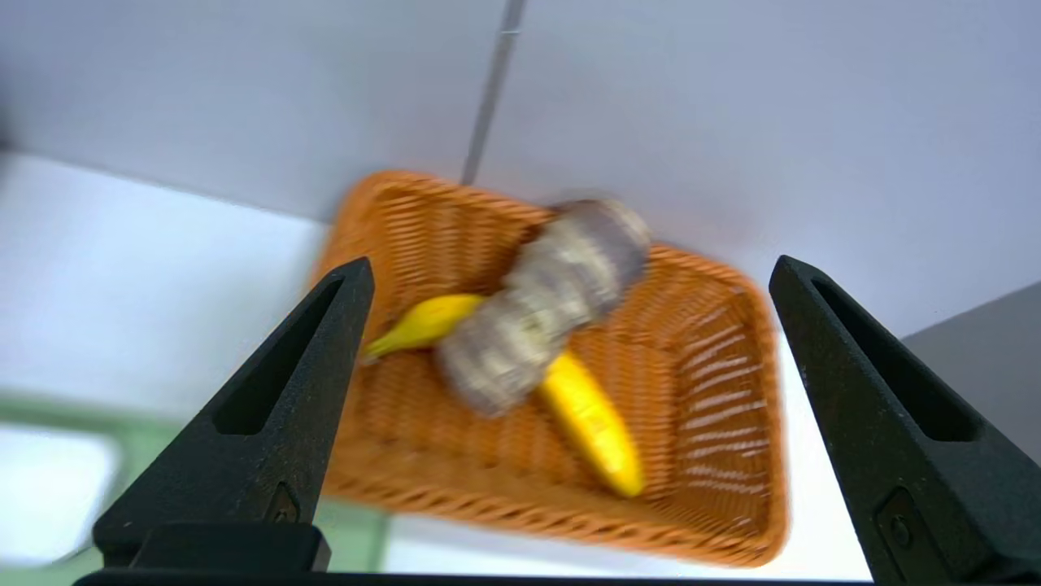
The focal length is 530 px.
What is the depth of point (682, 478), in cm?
36.6
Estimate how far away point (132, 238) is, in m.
0.361
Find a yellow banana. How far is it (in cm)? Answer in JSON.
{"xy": [592, 423], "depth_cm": 33.4}
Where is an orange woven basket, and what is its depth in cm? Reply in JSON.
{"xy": [769, 487], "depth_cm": 30.8}
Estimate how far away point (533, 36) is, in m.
0.248
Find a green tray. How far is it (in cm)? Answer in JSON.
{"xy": [349, 529], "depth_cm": 31.3}
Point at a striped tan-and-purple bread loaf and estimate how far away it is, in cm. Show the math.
Location: (541, 310)
Edge pixels: (464, 399), (628, 207)
Apparent span = √((628 − 464)² + (399 − 207)²) = 253 px
True span ≈ 15.3 cm
Depth = focal length × true span ÷ apparent span = 530 × 15.3 ÷ 253 = 32.1 cm
